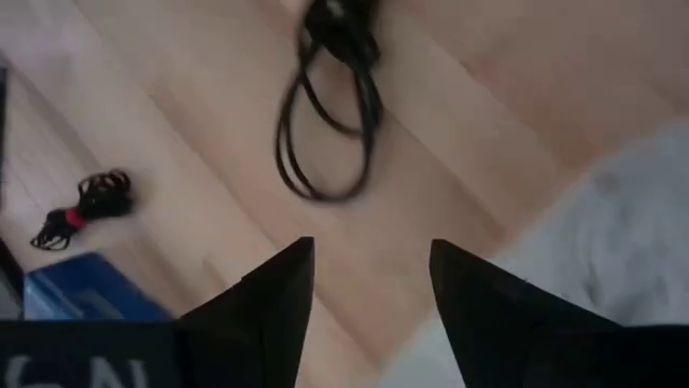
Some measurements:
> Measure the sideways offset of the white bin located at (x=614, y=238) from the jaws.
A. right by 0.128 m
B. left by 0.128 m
A
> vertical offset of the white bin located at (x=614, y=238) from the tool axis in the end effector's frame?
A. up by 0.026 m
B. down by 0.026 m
B
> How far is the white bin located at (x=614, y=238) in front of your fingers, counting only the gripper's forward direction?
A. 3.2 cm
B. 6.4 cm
B
